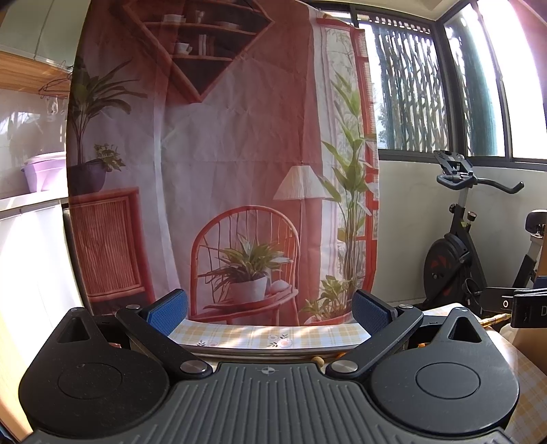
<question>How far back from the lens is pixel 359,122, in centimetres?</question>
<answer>100.4 centimetres</answer>
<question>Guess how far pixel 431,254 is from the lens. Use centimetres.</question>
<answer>136.9 centimetres</answer>
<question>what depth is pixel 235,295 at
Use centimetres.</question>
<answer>82.8 centimetres</answer>
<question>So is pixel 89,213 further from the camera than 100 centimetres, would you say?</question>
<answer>No</answer>
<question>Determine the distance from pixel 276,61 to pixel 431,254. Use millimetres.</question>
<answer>1383 millimetres</answer>
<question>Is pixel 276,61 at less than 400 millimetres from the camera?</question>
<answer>No</answer>
